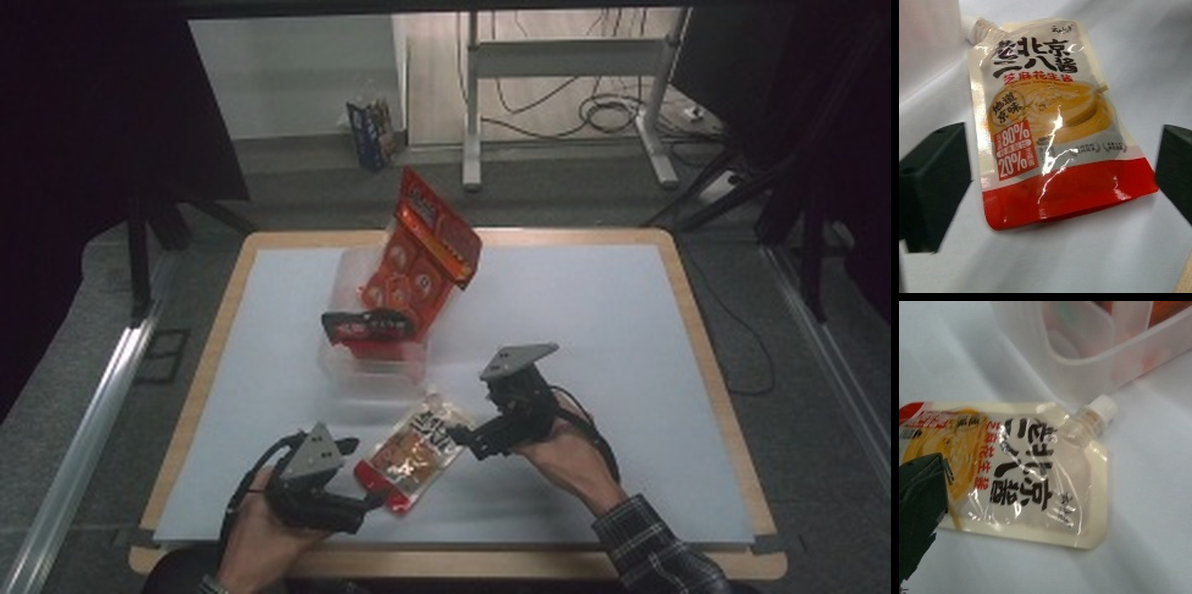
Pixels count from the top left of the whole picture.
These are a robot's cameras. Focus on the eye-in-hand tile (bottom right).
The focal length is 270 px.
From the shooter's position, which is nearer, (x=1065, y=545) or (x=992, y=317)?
(x=1065, y=545)

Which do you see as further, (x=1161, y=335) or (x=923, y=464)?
(x=1161, y=335)

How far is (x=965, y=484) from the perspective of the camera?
15.9 centimetres

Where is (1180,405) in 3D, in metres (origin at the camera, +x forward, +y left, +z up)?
(0.185, -0.095, 0.030)

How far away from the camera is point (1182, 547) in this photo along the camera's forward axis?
0.14 metres

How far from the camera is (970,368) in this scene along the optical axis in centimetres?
22.8

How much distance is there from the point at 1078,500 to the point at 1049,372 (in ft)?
0.29

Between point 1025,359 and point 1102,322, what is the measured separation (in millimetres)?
87

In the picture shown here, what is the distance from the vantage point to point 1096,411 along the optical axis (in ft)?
0.56

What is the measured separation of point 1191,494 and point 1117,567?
6.1 cm

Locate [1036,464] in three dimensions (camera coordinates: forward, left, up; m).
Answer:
(0.161, 0.005, -0.010)

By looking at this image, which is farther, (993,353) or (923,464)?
(993,353)

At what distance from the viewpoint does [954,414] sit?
18.7cm

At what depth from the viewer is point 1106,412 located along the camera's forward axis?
17.1 centimetres

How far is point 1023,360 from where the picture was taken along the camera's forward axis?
226 millimetres

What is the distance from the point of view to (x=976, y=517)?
0.505ft

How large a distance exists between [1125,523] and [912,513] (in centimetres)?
11.7
